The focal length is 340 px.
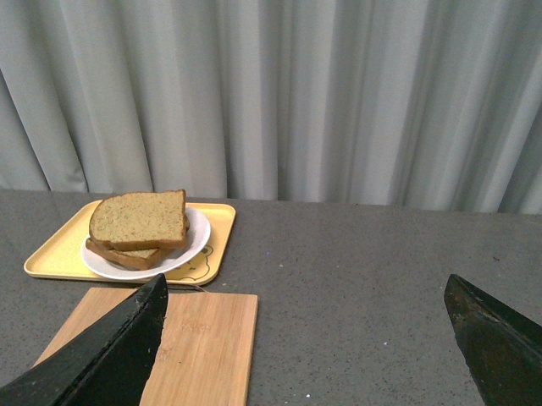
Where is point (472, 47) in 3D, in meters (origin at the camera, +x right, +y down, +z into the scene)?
(0.339, -0.270, 0.564)

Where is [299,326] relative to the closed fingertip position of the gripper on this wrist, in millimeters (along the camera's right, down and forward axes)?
(28, 133, 338)

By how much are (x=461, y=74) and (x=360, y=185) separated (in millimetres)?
274

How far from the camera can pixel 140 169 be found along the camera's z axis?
0.716 m

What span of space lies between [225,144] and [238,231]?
191 mm

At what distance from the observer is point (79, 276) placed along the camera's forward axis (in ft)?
1.674

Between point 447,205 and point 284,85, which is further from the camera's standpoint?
point 447,205

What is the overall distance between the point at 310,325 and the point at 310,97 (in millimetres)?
413

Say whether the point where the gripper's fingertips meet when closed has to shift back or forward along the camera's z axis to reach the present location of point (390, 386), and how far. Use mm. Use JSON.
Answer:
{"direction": "forward", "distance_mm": 266}

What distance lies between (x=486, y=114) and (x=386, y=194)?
0.236 m

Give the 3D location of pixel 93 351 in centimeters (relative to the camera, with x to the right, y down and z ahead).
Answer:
(-3.6, 2.9, 6.8)

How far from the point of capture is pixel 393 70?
59.5 cm

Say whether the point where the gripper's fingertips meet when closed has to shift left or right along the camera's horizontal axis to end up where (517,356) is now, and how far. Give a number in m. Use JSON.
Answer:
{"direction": "right", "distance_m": 0.046}

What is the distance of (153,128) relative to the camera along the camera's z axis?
68.0 cm

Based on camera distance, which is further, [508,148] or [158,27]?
[508,148]

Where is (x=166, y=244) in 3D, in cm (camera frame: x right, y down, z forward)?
(-15.7, 5.7, 50.3)

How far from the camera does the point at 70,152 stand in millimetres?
719

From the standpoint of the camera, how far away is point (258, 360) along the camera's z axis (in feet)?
1.294

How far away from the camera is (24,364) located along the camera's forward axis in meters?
0.389

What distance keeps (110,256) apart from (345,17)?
542 mm

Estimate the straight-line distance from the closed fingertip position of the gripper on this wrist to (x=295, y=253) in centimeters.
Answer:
47.7

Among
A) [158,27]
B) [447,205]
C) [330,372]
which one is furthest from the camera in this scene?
[447,205]

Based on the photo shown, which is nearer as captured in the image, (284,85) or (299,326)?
(299,326)

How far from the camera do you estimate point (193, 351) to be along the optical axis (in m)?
0.390

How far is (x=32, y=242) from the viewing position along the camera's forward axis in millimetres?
604

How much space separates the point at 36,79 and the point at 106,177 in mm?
220

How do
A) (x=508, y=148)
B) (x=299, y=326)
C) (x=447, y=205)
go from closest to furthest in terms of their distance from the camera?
(x=299, y=326), (x=508, y=148), (x=447, y=205)
